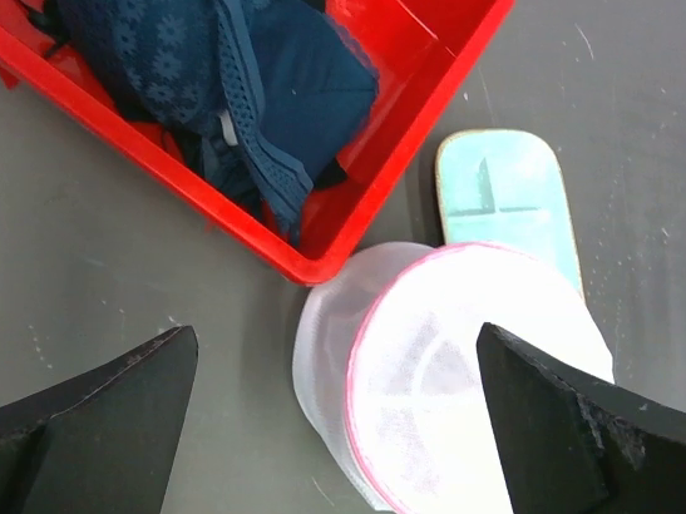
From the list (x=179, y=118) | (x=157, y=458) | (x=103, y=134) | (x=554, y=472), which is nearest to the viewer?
(x=554, y=472)

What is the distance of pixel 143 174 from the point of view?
0.327 meters

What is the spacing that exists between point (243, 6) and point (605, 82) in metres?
0.427

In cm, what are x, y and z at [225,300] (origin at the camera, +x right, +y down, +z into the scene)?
(-8.2, 3.0, 33.7)

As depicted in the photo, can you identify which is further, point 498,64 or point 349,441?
point 498,64

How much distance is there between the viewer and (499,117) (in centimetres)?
45.8

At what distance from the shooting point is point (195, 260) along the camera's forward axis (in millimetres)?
332

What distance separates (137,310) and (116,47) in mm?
157

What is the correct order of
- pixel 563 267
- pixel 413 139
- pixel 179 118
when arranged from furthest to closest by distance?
pixel 563 267
pixel 413 139
pixel 179 118

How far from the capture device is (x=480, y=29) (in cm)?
36.1

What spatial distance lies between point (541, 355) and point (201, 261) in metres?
0.262

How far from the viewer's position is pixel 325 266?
0.284 m

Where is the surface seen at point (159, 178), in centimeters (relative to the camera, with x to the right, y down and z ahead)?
(-9.7, -4.1, 25.7)

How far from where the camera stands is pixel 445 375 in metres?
0.265

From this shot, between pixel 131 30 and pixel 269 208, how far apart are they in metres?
0.121

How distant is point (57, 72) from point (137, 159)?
0.185 feet

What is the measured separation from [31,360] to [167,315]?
0.270 ft

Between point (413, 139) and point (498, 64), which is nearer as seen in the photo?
point (413, 139)

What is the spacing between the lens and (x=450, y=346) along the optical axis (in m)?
0.268

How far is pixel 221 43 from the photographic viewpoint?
0.802ft

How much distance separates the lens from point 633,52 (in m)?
0.547

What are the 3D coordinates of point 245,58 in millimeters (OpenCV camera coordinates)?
(-49, -99, 247)

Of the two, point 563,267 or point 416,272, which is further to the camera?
point 563,267
